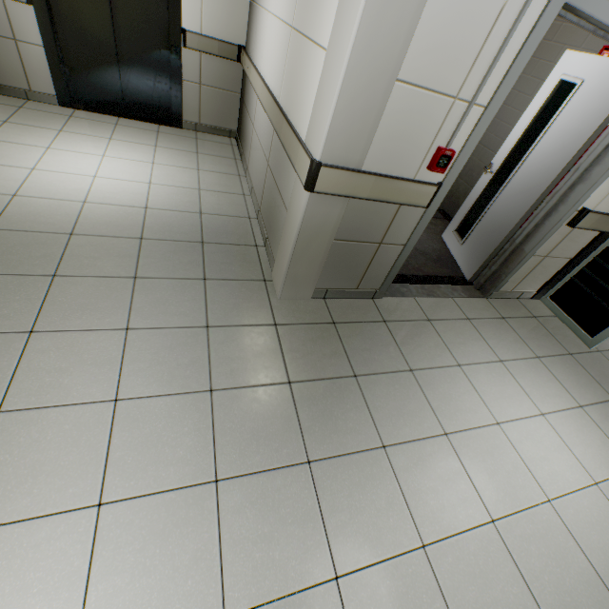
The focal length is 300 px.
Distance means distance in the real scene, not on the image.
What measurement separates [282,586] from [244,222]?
9.45ft

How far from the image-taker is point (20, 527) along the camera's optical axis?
1.24 m

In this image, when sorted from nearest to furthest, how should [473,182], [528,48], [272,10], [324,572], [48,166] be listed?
[324,572]
[528,48]
[272,10]
[48,166]
[473,182]

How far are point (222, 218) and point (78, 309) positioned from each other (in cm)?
162

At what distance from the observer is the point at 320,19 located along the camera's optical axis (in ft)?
5.82

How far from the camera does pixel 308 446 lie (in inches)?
69.8

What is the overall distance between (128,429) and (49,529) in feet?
1.49

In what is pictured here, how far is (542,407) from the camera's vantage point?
2.48 meters

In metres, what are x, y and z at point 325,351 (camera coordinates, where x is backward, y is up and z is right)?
(-2.30, -0.36, 0.16)

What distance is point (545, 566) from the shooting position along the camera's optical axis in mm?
1657

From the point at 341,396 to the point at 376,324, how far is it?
837mm

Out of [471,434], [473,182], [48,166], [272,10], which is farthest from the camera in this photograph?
[473,182]

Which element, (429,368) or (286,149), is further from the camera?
(429,368)

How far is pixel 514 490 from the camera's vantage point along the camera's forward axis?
1.92 metres

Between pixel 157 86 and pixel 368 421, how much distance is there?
499cm

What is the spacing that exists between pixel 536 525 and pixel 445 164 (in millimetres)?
2270

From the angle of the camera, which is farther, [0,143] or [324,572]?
[0,143]

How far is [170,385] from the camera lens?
1810 mm

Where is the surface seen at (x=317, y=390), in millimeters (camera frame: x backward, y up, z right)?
(-2045, -578, 86)

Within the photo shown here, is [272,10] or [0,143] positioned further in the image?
[0,143]

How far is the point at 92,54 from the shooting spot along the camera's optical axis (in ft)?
12.5

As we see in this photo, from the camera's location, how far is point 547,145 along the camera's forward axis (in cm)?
285

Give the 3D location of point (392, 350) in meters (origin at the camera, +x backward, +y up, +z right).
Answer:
(-2.48, -0.38, 0.72)
